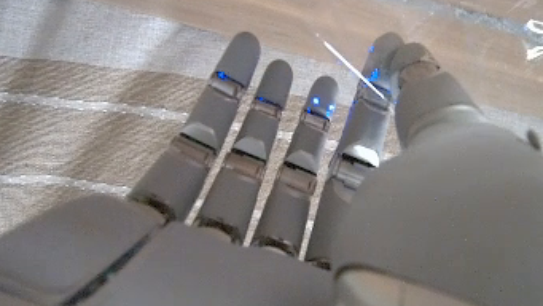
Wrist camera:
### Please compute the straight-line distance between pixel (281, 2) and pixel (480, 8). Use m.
0.147

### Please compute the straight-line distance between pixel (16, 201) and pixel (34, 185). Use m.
0.032

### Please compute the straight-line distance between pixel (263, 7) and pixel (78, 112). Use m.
0.308

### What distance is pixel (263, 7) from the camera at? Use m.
0.310

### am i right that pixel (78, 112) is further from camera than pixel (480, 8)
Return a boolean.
true

